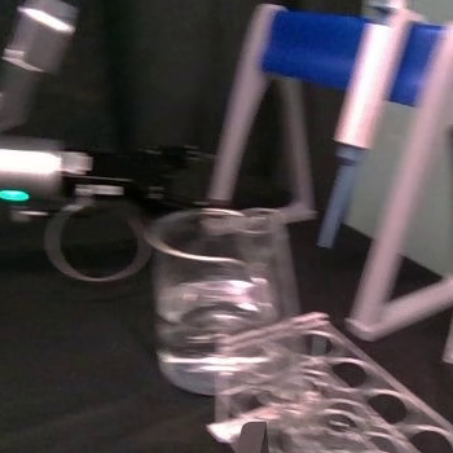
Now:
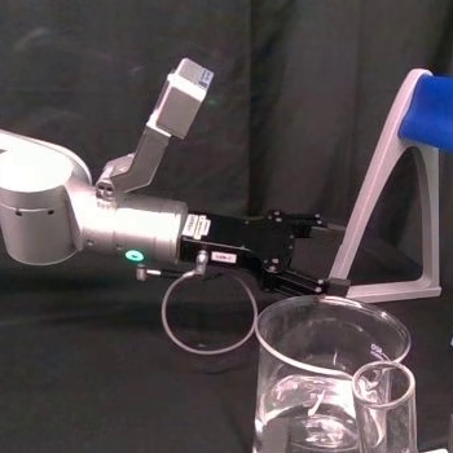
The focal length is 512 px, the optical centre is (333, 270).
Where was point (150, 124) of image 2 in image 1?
[14, 61]
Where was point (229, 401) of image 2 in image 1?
[131, 320]
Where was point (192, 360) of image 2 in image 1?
[87, 292]
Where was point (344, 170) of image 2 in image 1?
[212, 109]
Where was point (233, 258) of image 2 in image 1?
[118, 190]
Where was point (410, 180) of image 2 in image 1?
[276, 116]
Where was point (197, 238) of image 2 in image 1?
[80, 174]
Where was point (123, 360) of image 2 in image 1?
[17, 299]
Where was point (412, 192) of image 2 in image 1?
[280, 128]
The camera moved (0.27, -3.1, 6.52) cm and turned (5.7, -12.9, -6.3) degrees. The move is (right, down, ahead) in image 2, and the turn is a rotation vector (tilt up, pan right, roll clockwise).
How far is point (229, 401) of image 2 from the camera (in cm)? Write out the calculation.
In image 1: (131, 320)
Lens distortion: small
Without the rotation = (131, 320) rotated by (-5.7, 12.9, 6.3) degrees = (247, 352)
Parallax in y = 352 - 401 = -49 px
Pixels from centre = 352 - 270 = 82 px
Depth = (focal length * move down - pixels from centre * move ahead) / parallax = (512 * (-3.1) - 82 * 6.52) / (-49) = (-1587.2 - 534.64) / (-49) = -2121.84 / (-49) = 43.3 cm
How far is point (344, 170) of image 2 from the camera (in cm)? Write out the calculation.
In image 1: (212, 109)
Lens distortion: small
Without the rotation = (212, 109) rotated by (-5.7, 12.9, 6.3) degrees = (346, 161)
Parallax in y = 161 - 170 = -9 px, too small to triangulate
Estimated depth ~ 95.1 cm
